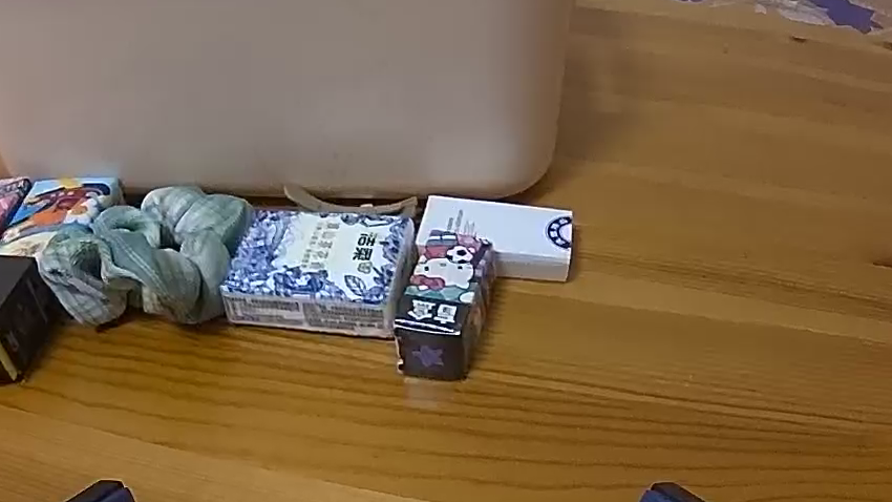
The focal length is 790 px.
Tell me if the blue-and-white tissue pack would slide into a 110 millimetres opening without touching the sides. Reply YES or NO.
YES.
